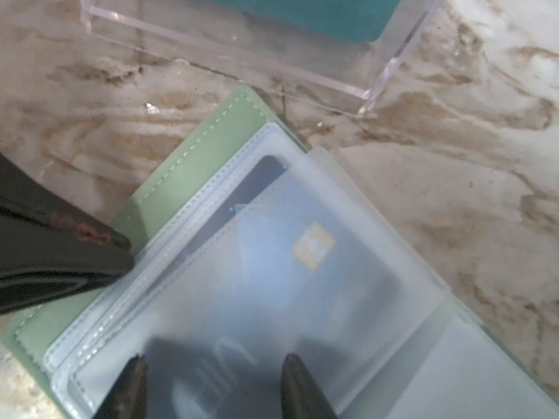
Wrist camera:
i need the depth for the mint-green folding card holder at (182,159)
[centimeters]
About 10.9 centimeters.
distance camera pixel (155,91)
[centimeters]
About 11.5 centimeters.
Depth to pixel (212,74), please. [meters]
About 0.120 meters.
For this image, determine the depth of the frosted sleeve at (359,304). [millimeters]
About 107 millimeters.
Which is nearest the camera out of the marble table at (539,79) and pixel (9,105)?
Pixel (9,105).
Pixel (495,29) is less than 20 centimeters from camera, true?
Yes.
